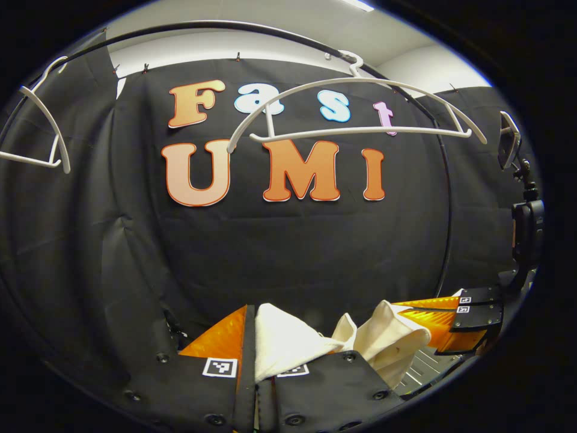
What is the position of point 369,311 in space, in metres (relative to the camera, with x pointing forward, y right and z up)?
(0.893, 0.479, -0.588)

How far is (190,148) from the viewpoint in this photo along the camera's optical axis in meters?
0.67

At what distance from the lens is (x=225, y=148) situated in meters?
0.70

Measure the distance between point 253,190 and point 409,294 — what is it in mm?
1024

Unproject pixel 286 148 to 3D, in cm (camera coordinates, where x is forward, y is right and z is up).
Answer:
(74.3, -0.1, 31.3)

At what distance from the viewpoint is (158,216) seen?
2.269 ft

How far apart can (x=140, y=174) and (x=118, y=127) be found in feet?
1.03

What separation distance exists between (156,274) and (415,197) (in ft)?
4.32

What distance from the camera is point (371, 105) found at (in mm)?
811

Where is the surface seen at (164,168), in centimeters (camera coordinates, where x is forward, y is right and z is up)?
(65.4, -50.2, 23.1)

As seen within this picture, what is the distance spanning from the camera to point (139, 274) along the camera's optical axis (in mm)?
607

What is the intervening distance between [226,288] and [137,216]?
540 mm

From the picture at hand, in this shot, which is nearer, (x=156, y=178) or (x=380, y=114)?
(x=156, y=178)

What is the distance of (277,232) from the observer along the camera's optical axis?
0.77 metres

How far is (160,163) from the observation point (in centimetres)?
65.0

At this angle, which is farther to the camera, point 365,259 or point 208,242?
point 365,259

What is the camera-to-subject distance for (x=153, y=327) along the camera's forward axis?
22.53 inches

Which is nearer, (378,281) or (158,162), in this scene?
(158,162)

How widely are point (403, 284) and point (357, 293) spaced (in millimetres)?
270

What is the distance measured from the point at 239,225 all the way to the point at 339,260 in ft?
1.62

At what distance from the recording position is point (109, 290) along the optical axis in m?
0.41
